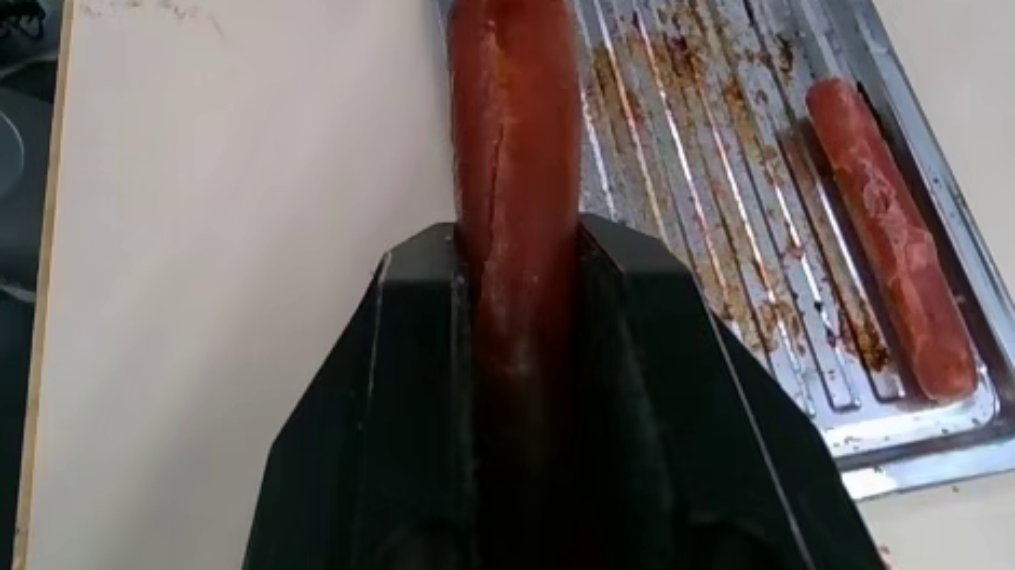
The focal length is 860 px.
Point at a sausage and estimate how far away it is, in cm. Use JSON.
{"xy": [892, 234], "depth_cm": 22.1}
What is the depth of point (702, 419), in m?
0.06
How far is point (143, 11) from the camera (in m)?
0.27
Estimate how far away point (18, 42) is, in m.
1.17
